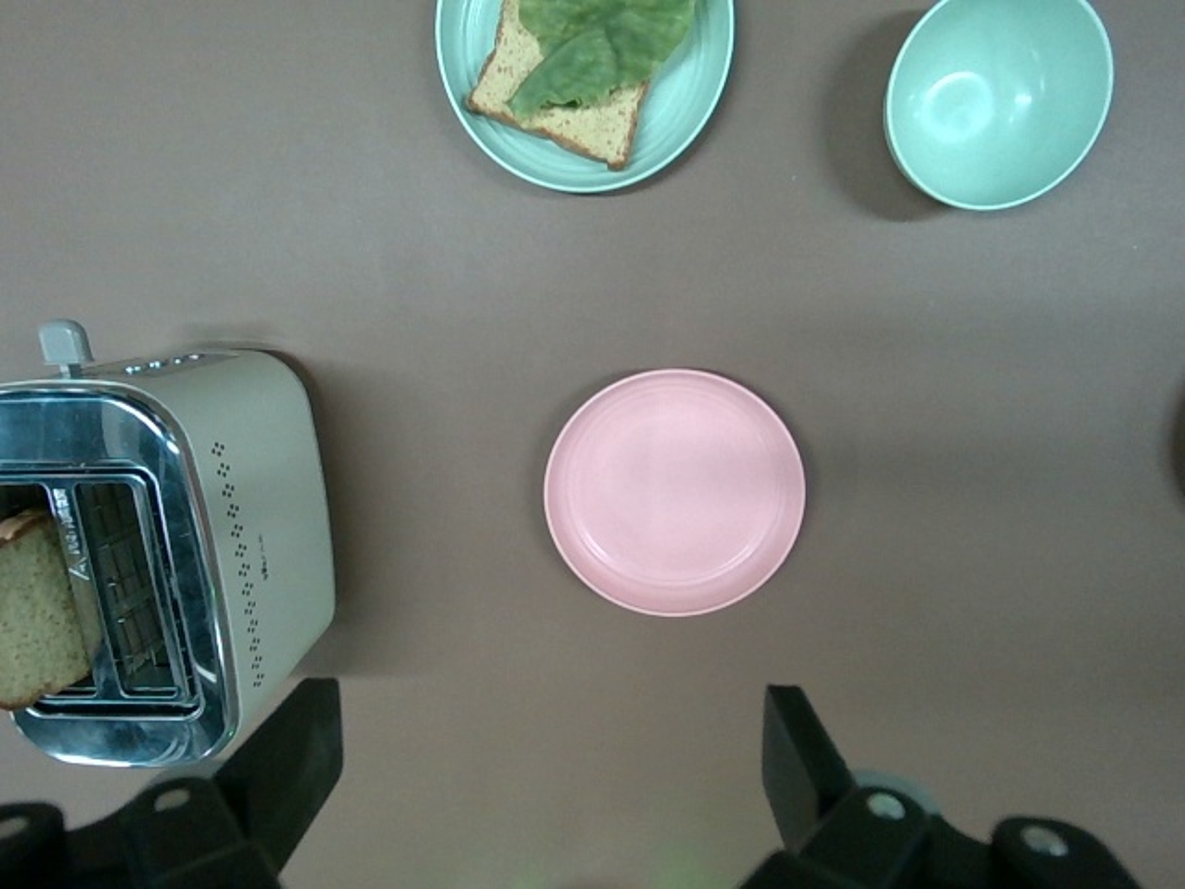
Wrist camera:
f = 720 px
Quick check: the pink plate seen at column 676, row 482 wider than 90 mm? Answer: Yes
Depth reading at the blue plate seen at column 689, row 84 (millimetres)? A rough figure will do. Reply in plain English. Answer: The blue plate seen at column 689, row 84 appears at a camera distance of 489 mm.
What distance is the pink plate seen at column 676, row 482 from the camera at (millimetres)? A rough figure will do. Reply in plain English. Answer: The pink plate seen at column 676, row 482 lies at roughly 568 mm from the camera.
